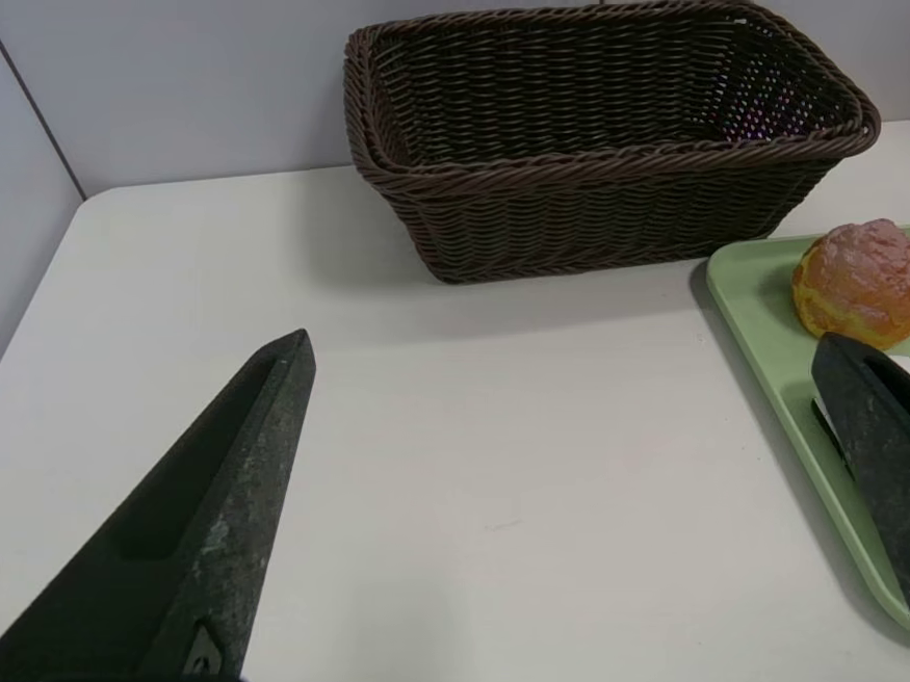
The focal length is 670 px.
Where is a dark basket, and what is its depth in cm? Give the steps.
Location: (687, 153)
Endpoints: (352, 157), (874, 110)
Apparent size = √((874 - 352)² + (157 - 110)²) = 524 px
Actual size ≈ 29.0 cm
Depth = focal length · actual size / apparent size = 670 · 29.0 / 524 = 37.1 cm
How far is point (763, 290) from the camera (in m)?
0.414
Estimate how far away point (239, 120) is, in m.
0.495
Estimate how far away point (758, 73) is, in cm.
46.4
